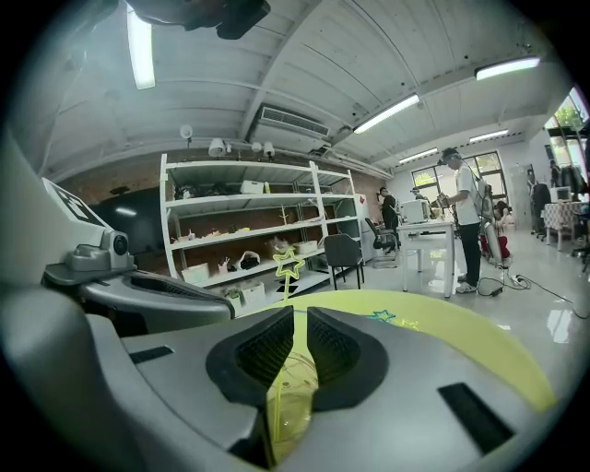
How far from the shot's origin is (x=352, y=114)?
2.11 m

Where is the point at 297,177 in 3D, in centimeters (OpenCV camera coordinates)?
(0.3, -111.5, 247.2)

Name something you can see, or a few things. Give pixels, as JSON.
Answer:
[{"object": "clear cup", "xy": [290, 392]}, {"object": "yellow-green star stick", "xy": [288, 265]}]

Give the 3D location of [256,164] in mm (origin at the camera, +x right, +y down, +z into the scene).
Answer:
(-544, -982, 1716)

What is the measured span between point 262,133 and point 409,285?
3.33 meters

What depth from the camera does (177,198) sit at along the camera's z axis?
129.2cm

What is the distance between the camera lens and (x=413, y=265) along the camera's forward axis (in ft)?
7.30

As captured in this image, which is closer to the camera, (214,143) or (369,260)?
(214,143)

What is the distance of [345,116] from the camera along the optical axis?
2165 mm

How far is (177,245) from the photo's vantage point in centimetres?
118.5

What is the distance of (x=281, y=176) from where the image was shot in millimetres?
2272

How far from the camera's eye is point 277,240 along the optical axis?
6.670 ft

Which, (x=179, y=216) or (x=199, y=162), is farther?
(x=179, y=216)

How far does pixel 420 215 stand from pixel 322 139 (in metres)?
2.40

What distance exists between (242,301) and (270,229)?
3.378 ft

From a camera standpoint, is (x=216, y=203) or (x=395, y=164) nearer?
(x=216, y=203)

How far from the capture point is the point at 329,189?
10.847 feet

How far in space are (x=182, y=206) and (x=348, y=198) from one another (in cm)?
296.0
